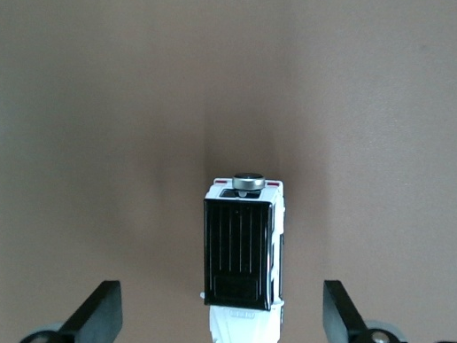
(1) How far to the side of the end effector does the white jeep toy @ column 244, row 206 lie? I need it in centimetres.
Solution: Right 1.0 centimetres.
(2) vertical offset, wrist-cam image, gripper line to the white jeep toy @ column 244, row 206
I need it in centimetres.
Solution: Up 2.9 centimetres.
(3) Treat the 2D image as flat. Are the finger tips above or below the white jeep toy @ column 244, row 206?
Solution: Below.
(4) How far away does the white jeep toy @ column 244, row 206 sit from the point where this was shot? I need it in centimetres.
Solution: 20.7 centimetres.
